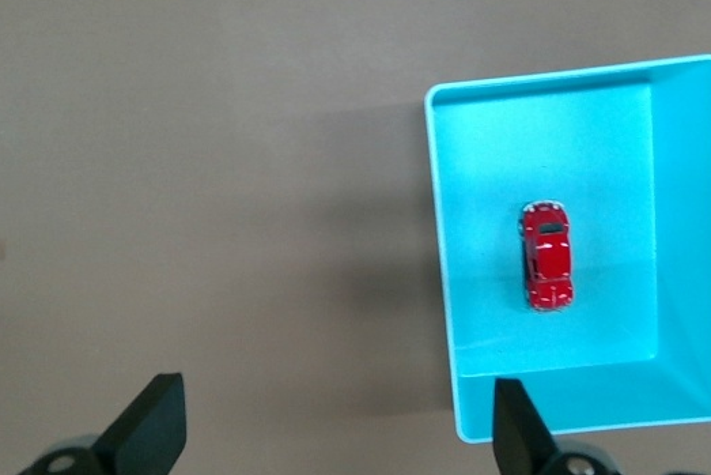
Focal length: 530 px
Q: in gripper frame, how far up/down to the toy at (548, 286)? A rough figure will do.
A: Down by 7 centimeters.
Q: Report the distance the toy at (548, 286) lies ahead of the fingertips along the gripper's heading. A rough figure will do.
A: About 34 centimeters.
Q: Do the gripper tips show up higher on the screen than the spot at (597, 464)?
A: Yes.
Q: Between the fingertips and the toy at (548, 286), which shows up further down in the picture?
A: The fingertips.
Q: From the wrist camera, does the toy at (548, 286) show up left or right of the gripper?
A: Right.
